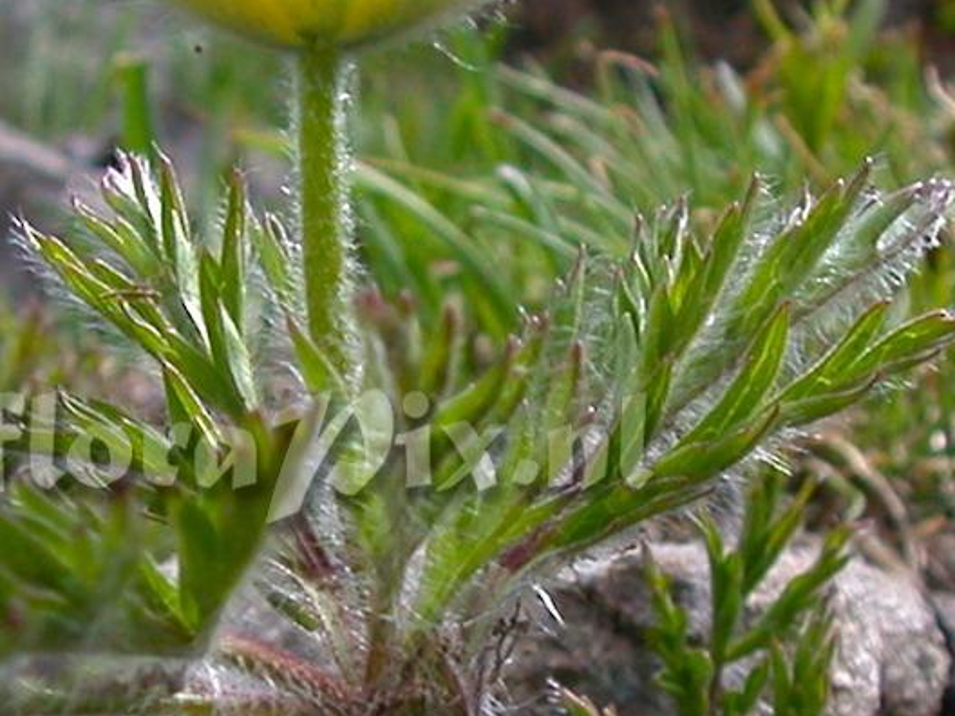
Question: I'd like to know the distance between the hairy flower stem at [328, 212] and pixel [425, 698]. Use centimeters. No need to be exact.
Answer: roughly 4 cm

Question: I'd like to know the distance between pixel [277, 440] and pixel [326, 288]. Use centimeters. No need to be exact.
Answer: roughly 3 cm

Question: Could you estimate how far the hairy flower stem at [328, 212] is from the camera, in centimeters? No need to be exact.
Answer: roughly 21 cm

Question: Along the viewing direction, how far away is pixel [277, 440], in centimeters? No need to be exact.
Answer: roughly 18 cm

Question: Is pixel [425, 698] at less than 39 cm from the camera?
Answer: yes

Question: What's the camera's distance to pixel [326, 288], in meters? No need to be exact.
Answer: roughly 0.21 m

